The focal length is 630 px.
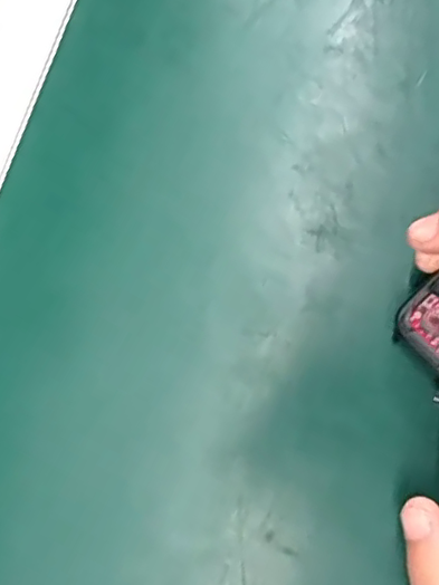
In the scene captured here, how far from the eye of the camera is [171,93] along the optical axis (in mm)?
273

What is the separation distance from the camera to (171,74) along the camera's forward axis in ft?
0.903

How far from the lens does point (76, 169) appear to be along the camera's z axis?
274mm

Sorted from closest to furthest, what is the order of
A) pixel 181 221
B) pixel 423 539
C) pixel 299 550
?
pixel 423 539
pixel 299 550
pixel 181 221

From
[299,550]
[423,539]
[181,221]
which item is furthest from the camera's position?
[181,221]

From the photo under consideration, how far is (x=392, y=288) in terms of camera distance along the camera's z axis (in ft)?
0.812

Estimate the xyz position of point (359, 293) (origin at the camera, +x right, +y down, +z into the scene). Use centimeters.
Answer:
(5.6, -0.1, 25.0)

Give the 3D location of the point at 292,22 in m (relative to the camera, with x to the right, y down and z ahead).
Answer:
(0.034, -0.128, 0.279)

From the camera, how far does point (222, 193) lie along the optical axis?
263 mm

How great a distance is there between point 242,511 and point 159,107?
0.166 meters

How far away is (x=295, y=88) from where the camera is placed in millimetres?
271

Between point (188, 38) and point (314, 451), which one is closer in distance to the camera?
point (314, 451)

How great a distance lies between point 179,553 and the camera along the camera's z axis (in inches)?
9.19

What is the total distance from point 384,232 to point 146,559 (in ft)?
0.484

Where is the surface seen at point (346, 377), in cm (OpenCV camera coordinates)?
(4.9, 3.1, 24.5)

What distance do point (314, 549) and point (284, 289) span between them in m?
0.092

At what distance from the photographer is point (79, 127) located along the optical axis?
27.7 cm

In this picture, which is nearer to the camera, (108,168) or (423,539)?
(423,539)

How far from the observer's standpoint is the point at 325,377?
0.246m

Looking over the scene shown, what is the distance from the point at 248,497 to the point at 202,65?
7.07 inches

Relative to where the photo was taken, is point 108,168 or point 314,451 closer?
point 314,451

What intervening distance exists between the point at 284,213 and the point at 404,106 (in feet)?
0.247

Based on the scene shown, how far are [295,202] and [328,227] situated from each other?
0.057ft
